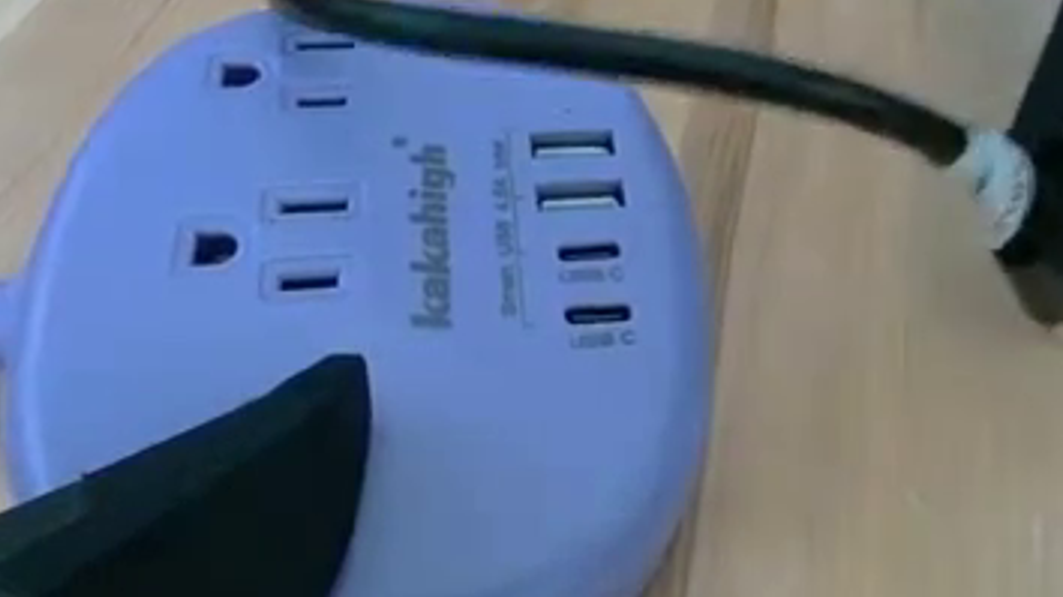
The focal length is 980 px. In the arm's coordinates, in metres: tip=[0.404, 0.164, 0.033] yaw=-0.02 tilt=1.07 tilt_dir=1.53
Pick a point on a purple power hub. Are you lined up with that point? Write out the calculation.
Purple power hub: at (388, 373)
Going straight down, the gripper lands at: (709, 551)
Gap right in the picture ~ -0.041 m
Gap up in the picture ~ 0.007 m
Picture right, in the arm's axes = (cos(yaw), sin(yaw)) = (cos(-0.02), sin(-0.02)) = (1.000, -0.020)
Picture up, in the arm's axes = (-sin(yaw), cos(yaw)) = (0.020, 1.000)
Move = gap right * picture right + gap up * picture up = -0.041 * (1.000, -0.020) + 0.007 * (0.020, 1.000) = (-0.041, 0.008) m
Target = tip + move = (0.404, 0.164) + (-0.041, 0.008) = (0.363, 0.172) m
Length of the move = sqrt((-0.041)**2 + 0.008**2) = 0.042 m
Lined up (within 0.02 m)? 0.042 >= 0.02, so no
